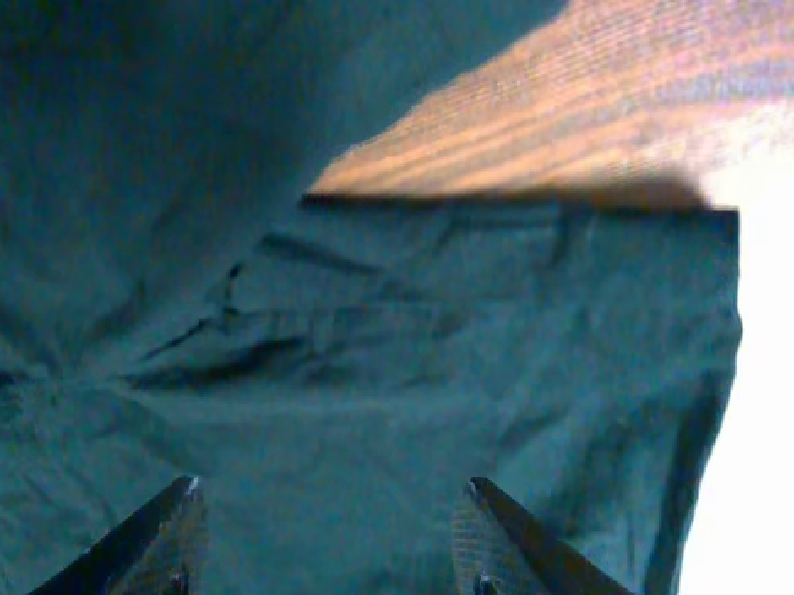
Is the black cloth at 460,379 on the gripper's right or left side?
right
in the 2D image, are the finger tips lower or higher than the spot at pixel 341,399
lower
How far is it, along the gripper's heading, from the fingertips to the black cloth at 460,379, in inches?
4.8
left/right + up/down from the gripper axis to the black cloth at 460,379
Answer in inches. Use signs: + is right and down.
[2.1, 2.1]
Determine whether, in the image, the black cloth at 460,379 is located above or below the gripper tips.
above
